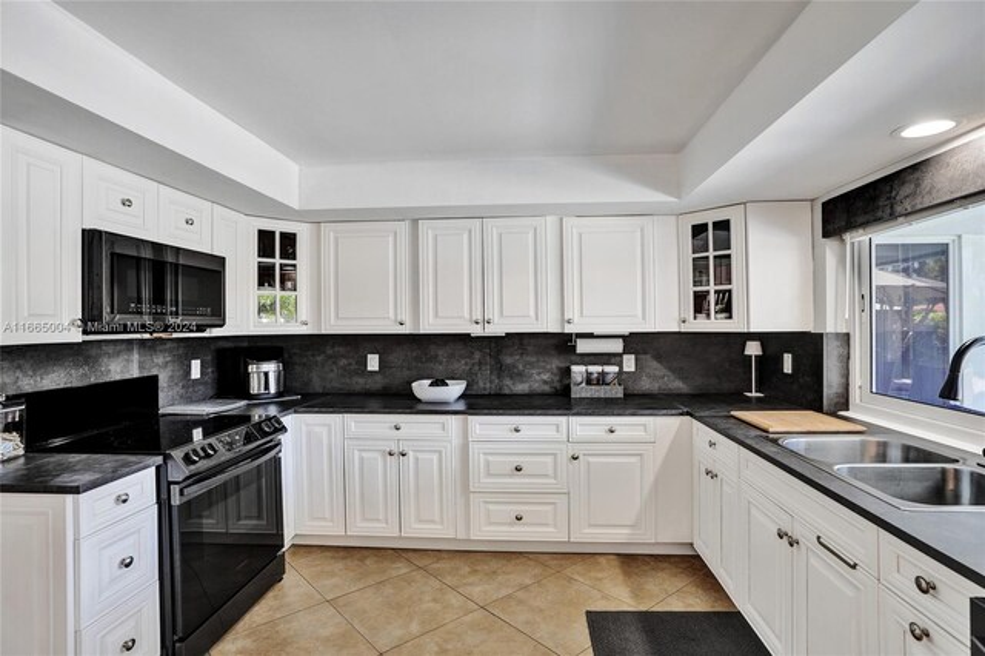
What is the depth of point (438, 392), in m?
2.939
